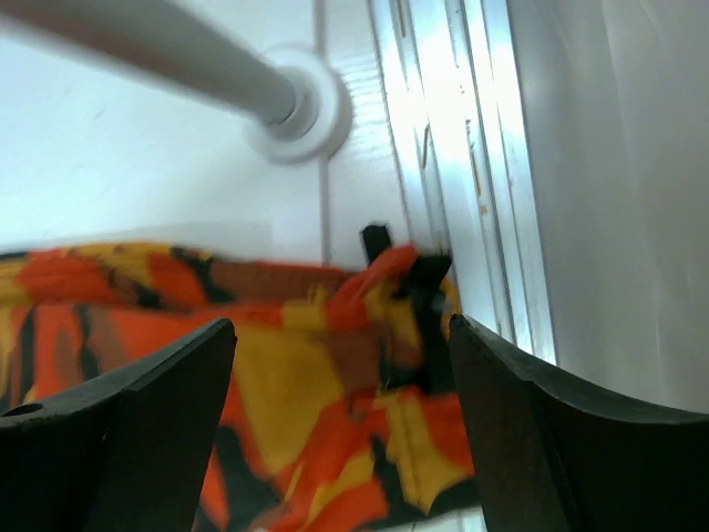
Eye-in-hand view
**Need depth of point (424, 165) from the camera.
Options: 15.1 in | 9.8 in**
9.8 in

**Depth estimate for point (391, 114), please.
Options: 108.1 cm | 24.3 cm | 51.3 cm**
24.3 cm

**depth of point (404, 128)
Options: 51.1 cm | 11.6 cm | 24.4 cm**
24.4 cm

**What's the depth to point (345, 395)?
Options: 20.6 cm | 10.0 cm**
20.6 cm

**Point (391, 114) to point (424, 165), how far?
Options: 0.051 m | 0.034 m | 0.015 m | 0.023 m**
0.034 m

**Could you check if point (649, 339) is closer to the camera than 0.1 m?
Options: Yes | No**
No

